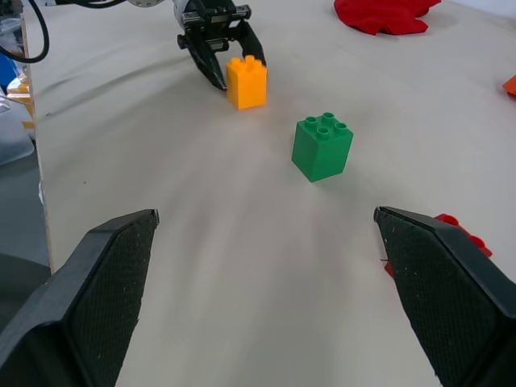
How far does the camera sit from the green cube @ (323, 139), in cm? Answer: Depth: 22.5 cm.
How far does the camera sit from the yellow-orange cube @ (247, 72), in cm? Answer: Depth: 29.8 cm.
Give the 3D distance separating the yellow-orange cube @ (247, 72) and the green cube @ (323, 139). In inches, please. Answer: Estimated: 4.6 in.
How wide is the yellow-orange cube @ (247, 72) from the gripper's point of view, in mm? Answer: Around 38 mm across.
